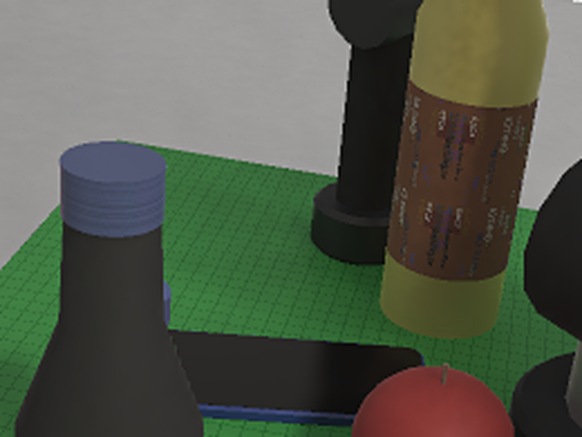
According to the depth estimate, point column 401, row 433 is 560 millimetres from the camera.
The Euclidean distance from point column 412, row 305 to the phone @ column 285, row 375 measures 105 millimetres.
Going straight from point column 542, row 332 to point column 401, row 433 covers 244 millimetres.
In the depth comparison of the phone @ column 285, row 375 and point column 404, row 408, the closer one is point column 404, row 408.
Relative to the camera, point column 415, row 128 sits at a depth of 723 millimetres.
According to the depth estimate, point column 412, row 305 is 759 millimetres from the camera.
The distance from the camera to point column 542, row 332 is 777 millimetres.
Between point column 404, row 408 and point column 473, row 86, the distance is 209 millimetres.
